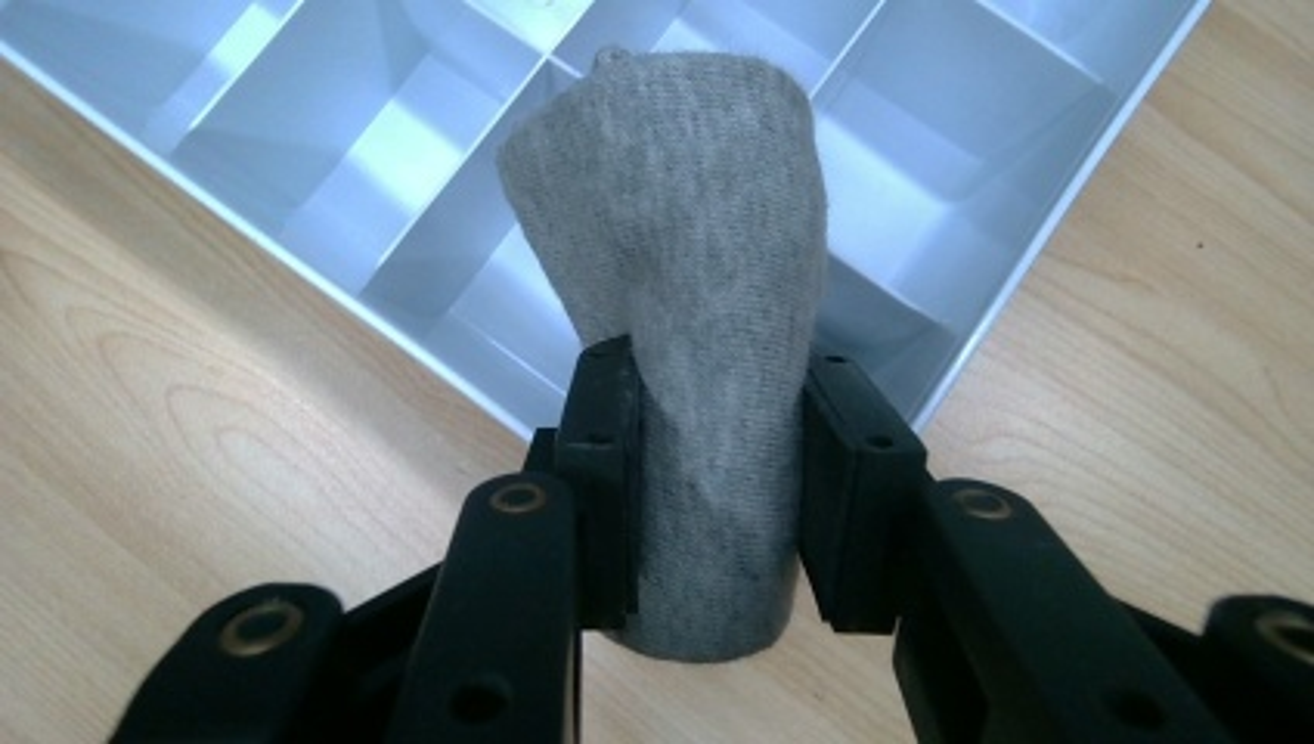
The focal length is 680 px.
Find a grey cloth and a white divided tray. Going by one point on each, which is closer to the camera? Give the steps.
Grey cloth: pixel (664, 172), depth ≈ 8.3 cm
White divided tray: pixel (326, 113), depth ≈ 20.7 cm
Comparison: 8.3 < 20.7
Closer: grey cloth
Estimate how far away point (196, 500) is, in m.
0.22
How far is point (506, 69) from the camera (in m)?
0.20
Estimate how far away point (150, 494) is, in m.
0.22
